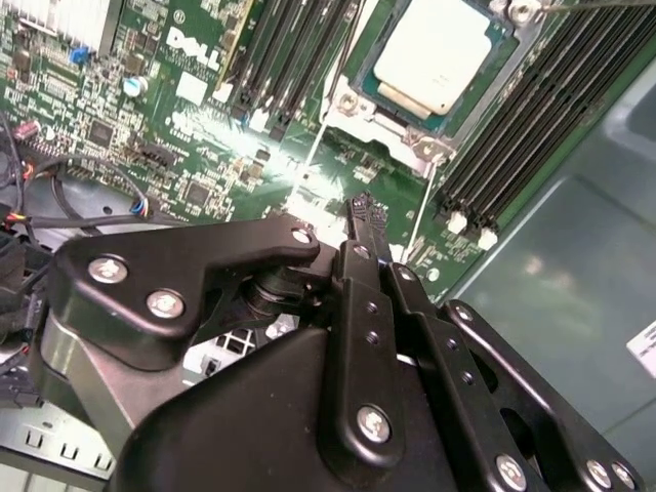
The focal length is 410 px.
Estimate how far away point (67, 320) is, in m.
0.068
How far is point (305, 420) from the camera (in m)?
0.067
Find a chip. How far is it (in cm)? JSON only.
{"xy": [100, 133], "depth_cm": 21.5}
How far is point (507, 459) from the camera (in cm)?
7.0
